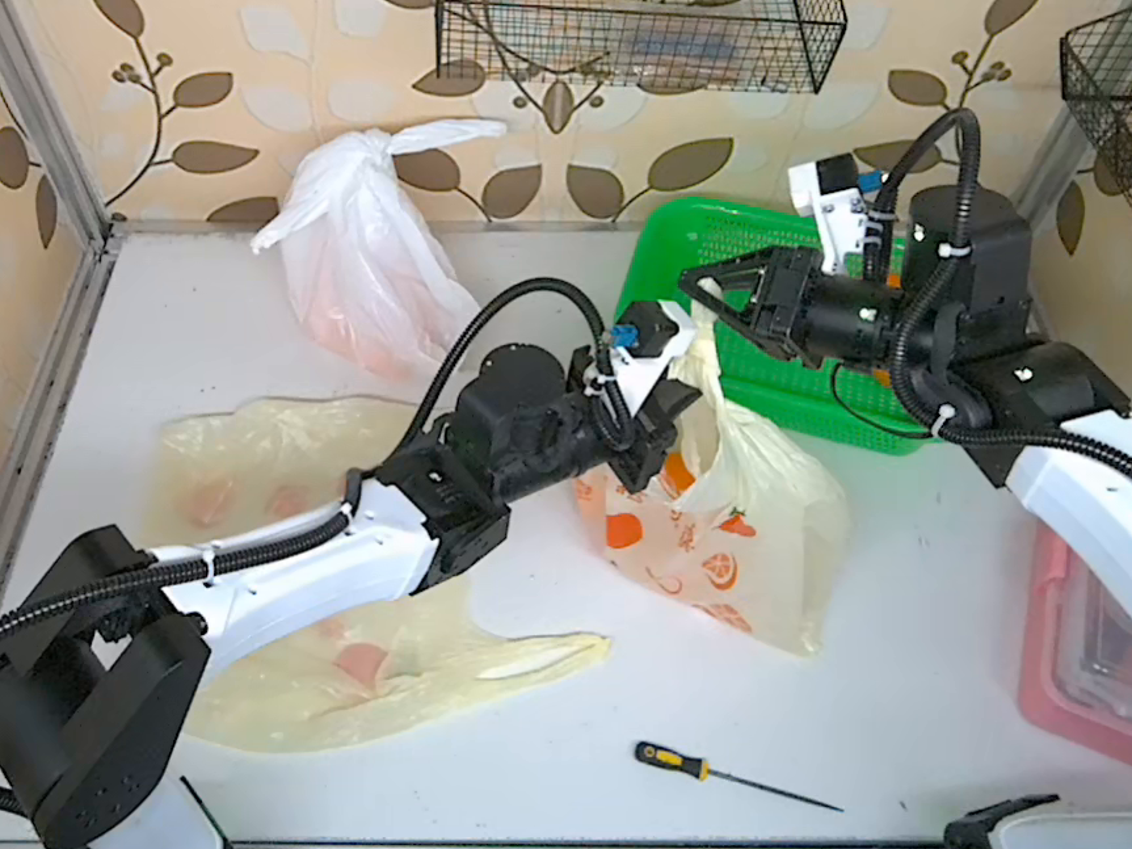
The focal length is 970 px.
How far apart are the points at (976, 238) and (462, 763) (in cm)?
59.7
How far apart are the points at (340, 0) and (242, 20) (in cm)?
11.3
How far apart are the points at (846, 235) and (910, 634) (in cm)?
44.6
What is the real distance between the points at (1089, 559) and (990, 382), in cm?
10.4
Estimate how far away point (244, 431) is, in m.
1.005
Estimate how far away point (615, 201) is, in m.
1.237
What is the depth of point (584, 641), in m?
0.884
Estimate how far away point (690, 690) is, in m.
0.872
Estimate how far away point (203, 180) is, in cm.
119.7
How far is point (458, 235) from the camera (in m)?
1.234
